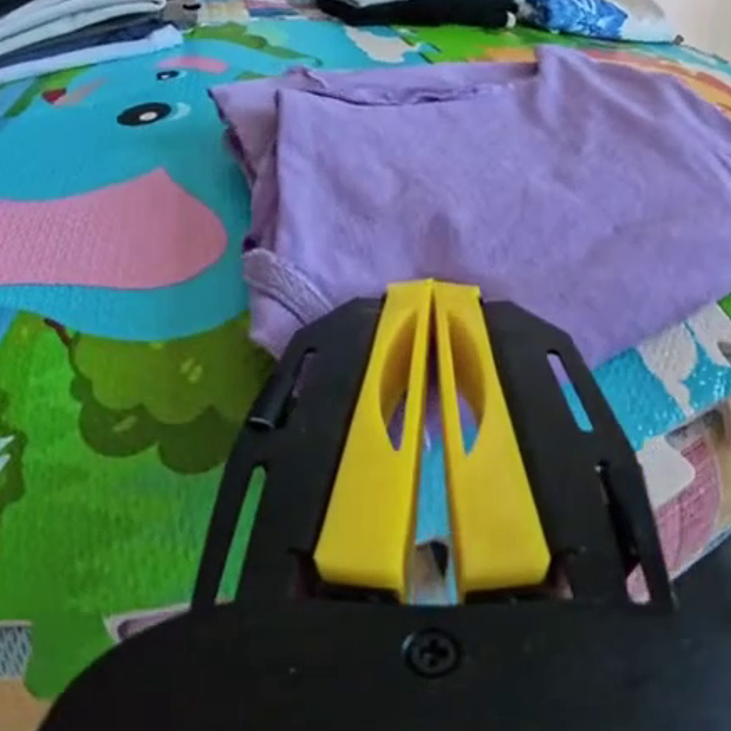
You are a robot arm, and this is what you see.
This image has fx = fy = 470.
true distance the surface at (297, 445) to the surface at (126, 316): 0.202 m
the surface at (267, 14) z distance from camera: 0.655 m
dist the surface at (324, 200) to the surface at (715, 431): 0.256 m
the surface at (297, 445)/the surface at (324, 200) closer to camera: the surface at (297, 445)
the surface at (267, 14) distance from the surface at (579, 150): 0.665 m
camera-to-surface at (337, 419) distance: 0.088 m
